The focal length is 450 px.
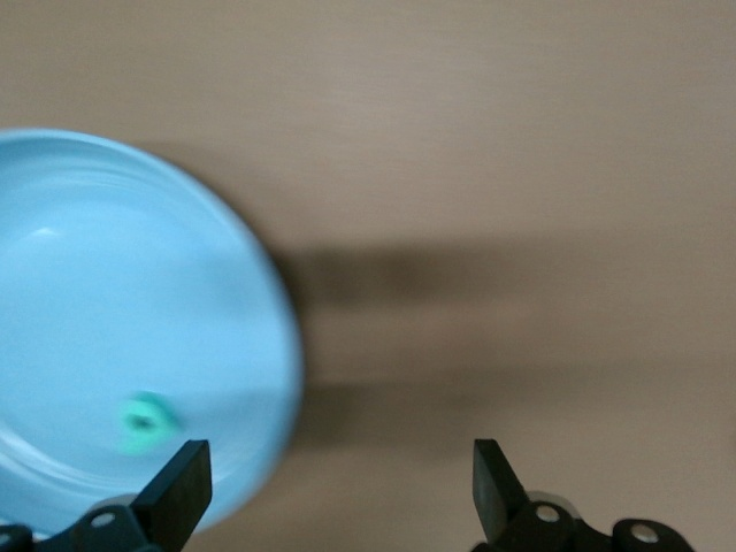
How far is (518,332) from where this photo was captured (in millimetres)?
216

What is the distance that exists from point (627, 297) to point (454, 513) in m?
0.142

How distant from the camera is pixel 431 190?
204 millimetres

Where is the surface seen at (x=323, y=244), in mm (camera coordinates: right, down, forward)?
(-23, -17, 210)

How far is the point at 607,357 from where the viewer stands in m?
0.217

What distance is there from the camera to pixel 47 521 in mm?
221

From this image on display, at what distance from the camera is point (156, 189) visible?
0.197 metres

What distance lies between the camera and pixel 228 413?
0.218 m

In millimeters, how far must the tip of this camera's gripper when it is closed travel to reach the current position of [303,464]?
81

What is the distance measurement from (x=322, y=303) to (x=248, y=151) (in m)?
0.078

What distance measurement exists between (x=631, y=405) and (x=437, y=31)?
0.201 meters

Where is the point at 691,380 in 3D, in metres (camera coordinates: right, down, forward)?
(0.158, 0.049, 0.218)

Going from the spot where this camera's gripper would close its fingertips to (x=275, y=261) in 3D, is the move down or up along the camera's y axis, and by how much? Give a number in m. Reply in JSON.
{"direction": "up", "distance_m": 0.071}

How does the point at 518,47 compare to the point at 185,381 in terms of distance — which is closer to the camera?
the point at 518,47

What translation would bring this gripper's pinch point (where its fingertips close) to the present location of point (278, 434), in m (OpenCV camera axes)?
(-0.033, 0.010, 0.045)

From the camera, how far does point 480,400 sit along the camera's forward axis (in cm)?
22.3

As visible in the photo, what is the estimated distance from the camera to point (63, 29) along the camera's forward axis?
0.642 feet

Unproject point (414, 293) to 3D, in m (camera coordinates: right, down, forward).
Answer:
(0.021, 0.006, 0.214)

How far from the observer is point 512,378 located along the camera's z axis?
22.1cm

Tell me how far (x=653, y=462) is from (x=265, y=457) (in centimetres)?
19.7

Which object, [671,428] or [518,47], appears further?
[671,428]

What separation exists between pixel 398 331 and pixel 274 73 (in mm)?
131

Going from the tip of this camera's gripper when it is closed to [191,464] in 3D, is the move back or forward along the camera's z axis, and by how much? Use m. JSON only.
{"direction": "back", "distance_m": 0.030}

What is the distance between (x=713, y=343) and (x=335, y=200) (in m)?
0.195

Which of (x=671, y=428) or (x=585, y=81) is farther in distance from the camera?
(x=671, y=428)
